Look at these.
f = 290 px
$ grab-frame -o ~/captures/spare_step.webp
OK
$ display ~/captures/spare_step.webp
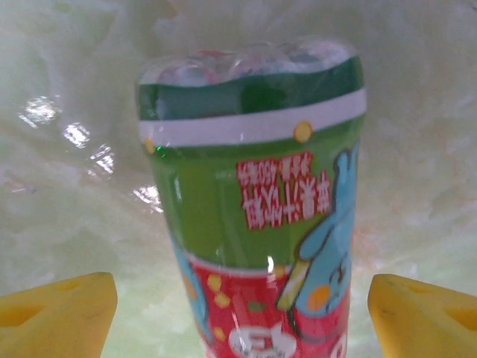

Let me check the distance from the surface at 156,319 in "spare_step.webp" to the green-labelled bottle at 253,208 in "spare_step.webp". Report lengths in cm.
12.6 cm.

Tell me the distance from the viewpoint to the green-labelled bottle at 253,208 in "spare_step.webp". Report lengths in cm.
6.5 cm.

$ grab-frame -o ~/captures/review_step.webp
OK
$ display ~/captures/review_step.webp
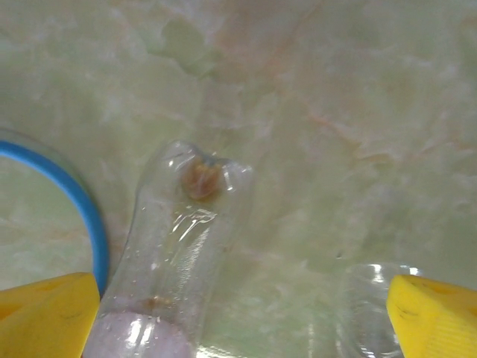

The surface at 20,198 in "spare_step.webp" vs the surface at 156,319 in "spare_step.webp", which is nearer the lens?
The surface at 20,198 in "spare_step.webp".

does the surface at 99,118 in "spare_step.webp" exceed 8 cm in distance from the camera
Yes.

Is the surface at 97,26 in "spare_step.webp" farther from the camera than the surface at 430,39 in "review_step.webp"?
No.

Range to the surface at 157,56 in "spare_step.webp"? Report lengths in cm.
10.5 cm.

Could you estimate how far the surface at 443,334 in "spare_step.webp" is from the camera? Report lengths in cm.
6.1 cm.

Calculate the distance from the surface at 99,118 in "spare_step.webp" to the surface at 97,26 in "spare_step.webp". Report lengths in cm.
3.2 cm.

